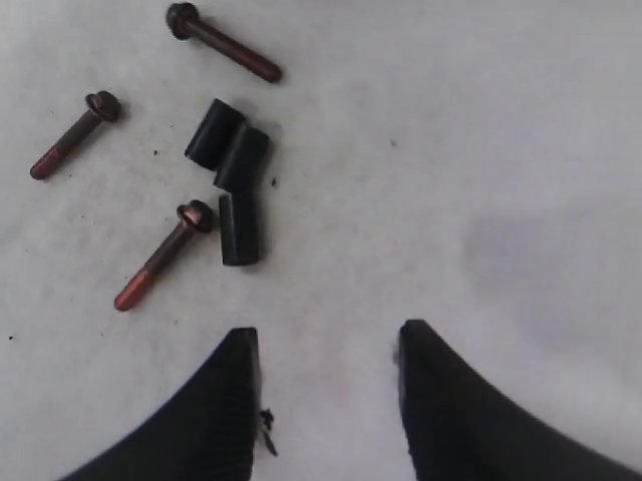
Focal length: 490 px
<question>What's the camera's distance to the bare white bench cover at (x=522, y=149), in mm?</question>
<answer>Estimated at 207 millimeters.</answer>
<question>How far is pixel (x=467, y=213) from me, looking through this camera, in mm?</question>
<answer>212 millimeters or so.</answer>
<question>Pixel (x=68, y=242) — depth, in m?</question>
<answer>That's 0.263 meters.</answer>
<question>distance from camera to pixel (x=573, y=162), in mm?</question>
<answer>About 201 millimeters.</answer>
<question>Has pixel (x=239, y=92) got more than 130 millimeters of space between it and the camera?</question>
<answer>yes</answer>
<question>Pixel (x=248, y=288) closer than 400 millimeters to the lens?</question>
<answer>yes</answer>
